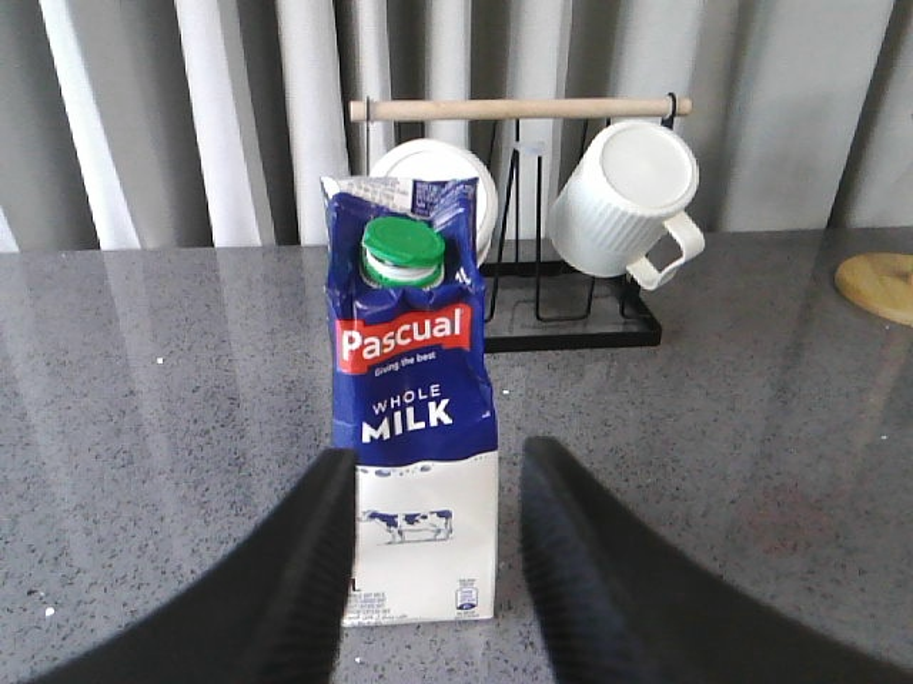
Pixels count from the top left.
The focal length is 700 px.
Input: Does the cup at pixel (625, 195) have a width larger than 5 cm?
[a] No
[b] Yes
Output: b
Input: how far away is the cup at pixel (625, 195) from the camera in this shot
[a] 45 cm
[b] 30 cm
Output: a
